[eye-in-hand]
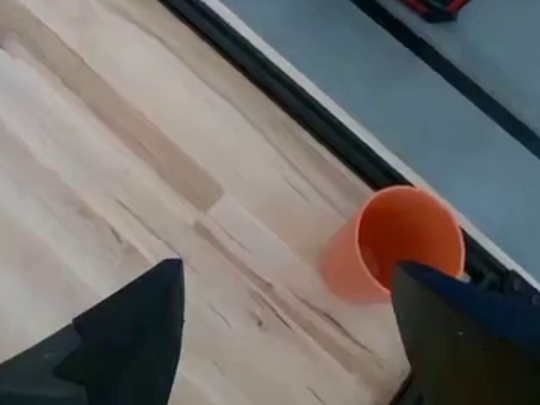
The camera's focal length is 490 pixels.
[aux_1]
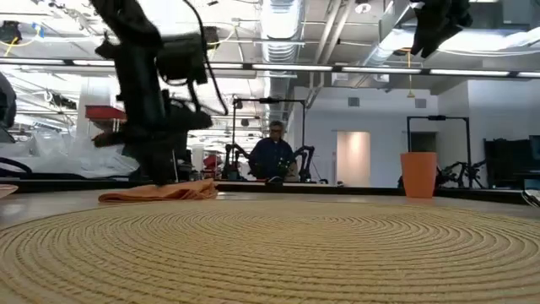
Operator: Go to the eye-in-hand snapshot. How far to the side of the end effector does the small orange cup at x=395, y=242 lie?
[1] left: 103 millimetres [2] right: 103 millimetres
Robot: [2]
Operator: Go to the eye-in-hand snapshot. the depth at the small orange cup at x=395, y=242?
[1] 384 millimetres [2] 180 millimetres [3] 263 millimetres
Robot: [1]
